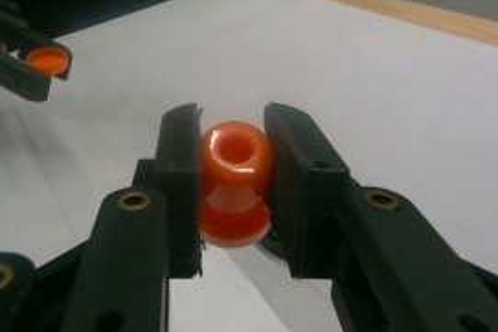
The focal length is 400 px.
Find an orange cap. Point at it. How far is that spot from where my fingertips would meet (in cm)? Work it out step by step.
Where the fingertips would meet: at (229, 138), depth ≈ 11.2 cm
Orange cap: at (48, 59), depth ≈ 27.0 cm
Ahead = object depth − fingertip depth = 27.0 − 11.2 = 15.8 cm
Right of the fingertips ≈ -10.9 cm
Down from the fingertips ≈ -4.4 cm
Total distance = √(ahead² + right² + down²) = √(15.8² + (-10.9)² + (-4.4)²) = 19.7 cm
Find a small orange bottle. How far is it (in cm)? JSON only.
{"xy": [237, 153], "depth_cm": 8.5}
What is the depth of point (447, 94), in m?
0.32
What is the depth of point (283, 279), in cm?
20.7
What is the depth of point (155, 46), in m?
0.46
